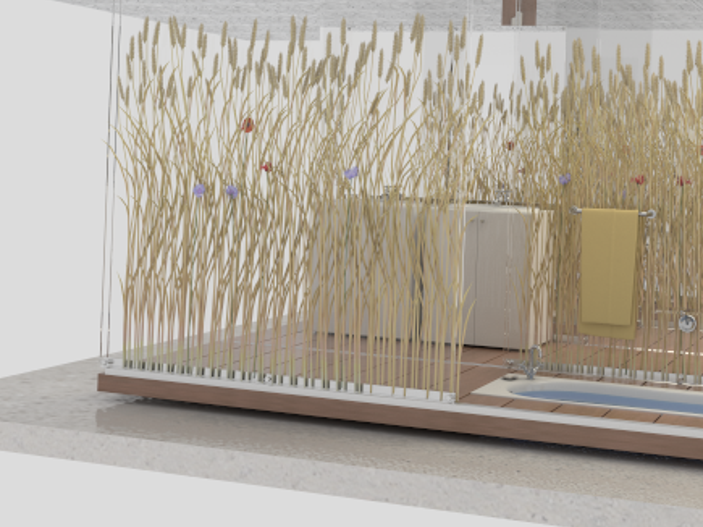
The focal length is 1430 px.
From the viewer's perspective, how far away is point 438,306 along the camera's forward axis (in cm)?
641

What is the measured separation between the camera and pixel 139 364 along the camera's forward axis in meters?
6.97

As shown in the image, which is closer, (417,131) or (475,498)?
(475,498)

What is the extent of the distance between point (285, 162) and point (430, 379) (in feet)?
3.92

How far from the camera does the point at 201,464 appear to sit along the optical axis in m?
6.12

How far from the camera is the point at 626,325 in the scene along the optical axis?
729cm

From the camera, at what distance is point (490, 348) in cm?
839

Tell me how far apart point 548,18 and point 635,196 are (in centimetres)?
102

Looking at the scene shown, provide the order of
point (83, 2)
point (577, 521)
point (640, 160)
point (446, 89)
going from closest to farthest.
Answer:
1. point (577, 521)
2. point (446, 89)
3. point (640, 160)
4. point (83, 2)

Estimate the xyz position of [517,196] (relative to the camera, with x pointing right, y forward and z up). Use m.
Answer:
(0.87, 7.53, 0.35)

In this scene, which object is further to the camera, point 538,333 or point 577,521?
point 538,333

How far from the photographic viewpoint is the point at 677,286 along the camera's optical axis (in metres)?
7.27

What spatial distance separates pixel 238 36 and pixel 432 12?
37.8 inches

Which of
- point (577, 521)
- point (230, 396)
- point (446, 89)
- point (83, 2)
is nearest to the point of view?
point (577, 521)

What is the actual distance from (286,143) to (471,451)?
64.1 inches

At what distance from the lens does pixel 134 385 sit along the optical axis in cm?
700

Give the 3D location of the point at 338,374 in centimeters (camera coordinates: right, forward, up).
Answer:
(-6, 660, -50)

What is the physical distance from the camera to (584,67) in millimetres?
7370

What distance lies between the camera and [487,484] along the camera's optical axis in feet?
18.6

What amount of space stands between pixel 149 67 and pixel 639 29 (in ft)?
8.14

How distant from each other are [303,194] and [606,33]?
1.89 metres

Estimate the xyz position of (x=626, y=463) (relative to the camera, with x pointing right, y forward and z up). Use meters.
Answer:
(1.15, 6.15, -0.83)

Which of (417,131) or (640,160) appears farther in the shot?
(640,160)
